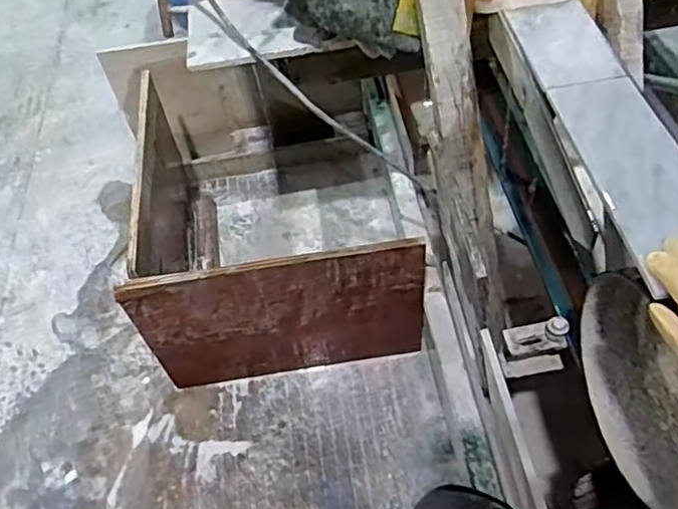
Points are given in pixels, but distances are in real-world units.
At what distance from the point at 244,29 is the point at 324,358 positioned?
717 mm

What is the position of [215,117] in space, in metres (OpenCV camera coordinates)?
(-0.351, -0.388, 1.764)

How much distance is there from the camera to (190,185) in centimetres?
176.5

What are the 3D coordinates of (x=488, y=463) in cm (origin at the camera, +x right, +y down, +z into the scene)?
(25.6, 35.8, 106.2)

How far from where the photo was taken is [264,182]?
1787 millimetres

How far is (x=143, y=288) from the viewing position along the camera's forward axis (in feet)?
3.603

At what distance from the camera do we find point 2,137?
1.994 m

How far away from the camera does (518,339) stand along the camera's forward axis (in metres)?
0.907

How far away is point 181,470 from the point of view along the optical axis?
1302mm

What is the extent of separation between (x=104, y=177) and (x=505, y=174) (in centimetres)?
124.7

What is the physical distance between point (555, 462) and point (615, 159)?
0.810 meters

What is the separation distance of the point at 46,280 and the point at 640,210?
4.843 ft

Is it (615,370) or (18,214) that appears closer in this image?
(615,370)

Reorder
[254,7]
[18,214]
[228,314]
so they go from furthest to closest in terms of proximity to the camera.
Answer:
[18,214] → [228,314] → [254,7]

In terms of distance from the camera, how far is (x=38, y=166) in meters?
1.905

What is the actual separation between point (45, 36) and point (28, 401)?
1490 millimetres

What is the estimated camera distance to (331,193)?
1748 millimetres

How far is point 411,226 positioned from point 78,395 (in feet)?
2.829

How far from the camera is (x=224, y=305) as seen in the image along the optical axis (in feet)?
3.866

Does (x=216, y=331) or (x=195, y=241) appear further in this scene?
(x=195, y=241)

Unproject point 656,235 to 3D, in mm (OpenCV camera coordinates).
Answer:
(315, -19, 614)

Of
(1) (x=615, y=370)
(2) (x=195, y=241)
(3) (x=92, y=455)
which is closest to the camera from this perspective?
(1) (x=615, y=370)
